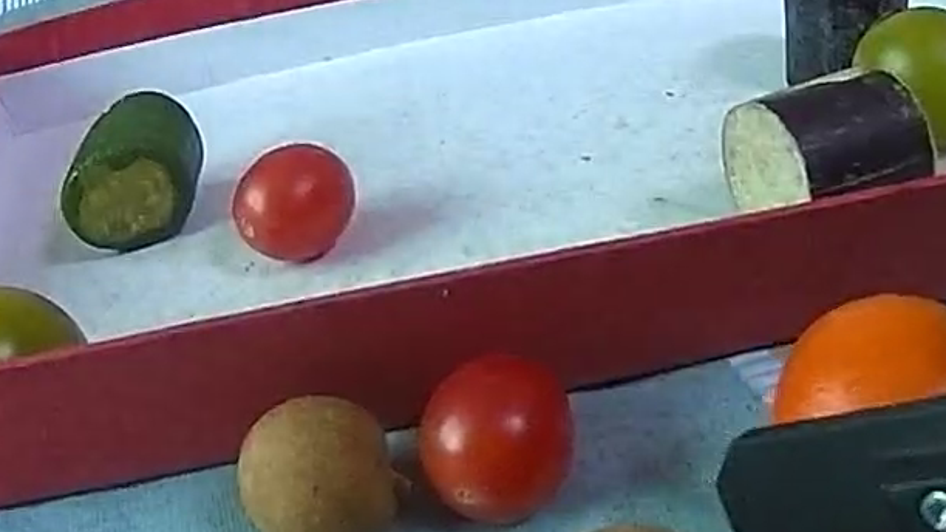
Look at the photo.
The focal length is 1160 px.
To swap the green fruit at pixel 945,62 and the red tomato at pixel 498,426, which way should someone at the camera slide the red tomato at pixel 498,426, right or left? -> right
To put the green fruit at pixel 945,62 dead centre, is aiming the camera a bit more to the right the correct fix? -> yes
